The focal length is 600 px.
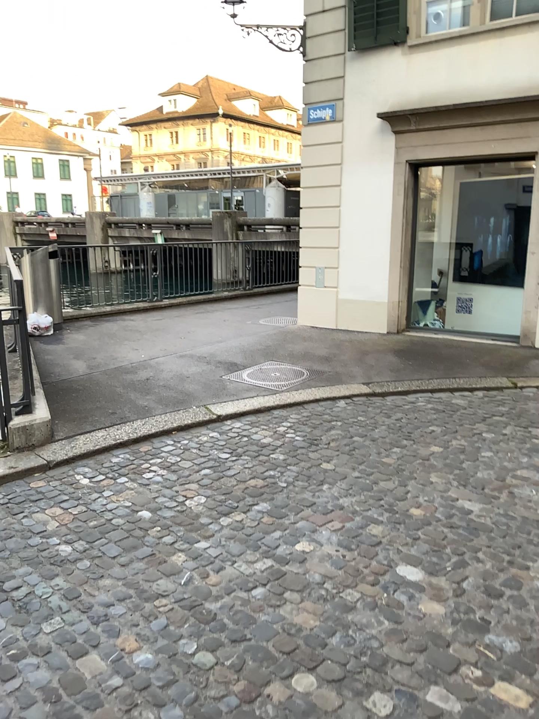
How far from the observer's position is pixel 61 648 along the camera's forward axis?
2287 millimetres

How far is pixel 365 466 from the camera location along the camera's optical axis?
388cm

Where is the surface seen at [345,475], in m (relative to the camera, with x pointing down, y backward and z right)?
(0.74, -3.77, 0.47)

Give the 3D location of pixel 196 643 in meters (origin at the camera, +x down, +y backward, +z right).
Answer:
(1.09, -2.29, -0.28)

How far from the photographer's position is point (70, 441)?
177 inches

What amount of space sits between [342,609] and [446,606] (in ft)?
1.37

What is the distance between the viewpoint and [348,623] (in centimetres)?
235

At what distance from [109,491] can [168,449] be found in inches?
28.8

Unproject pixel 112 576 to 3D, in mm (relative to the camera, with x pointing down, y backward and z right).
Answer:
(1009, -2768, -732)

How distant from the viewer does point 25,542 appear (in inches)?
122

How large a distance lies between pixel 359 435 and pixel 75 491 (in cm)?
202

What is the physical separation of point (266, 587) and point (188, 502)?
3.30 ft

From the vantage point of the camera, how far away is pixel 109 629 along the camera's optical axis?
7.85ft

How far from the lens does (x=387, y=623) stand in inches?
91.8

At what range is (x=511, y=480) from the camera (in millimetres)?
3557

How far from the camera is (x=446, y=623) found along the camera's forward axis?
232cm
